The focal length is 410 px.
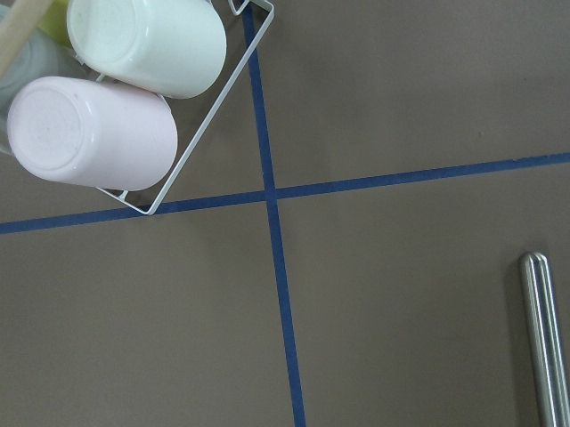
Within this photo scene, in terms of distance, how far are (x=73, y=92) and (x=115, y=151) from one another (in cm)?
3.7

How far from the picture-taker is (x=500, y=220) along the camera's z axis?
0.389m

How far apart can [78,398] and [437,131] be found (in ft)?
1.346

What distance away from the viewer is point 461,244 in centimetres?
38.6

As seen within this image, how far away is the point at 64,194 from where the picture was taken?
0.380 m

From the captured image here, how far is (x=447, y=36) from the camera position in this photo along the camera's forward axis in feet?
1.308

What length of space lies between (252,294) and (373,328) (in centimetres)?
11.5

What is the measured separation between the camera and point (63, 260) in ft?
1.235

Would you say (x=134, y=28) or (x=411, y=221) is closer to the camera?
(x=134, y=28)

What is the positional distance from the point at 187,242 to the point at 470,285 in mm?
265

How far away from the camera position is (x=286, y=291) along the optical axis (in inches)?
14.96

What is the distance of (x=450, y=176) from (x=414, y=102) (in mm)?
78

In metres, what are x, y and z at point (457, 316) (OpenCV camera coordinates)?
(0.158, 0.093, 0.382)

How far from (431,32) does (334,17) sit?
9.5cm

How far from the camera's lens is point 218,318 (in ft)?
1.237

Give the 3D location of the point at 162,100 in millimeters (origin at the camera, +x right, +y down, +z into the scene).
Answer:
(-90, -85, 303)

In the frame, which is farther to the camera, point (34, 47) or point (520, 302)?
point (520, 302)

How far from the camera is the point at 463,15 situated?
40.0cm

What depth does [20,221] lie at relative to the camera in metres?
0.378

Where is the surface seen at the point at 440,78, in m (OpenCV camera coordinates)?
(0.148, -0.131, 0.396)

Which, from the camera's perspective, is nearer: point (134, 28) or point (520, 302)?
point (134, 28)
